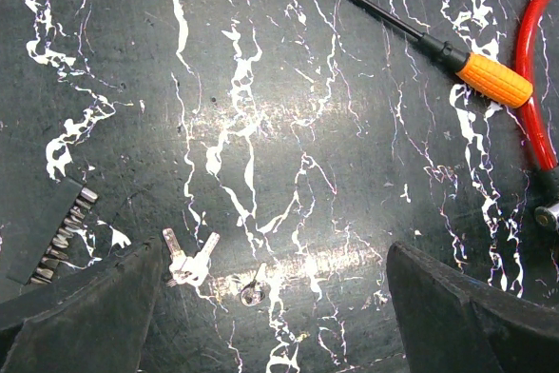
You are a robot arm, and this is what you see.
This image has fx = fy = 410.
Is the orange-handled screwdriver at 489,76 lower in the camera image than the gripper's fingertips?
no

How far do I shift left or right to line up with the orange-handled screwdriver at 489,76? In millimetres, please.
right: 174

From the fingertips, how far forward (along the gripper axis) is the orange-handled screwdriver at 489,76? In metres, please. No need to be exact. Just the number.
0.21

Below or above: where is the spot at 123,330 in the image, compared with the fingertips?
below

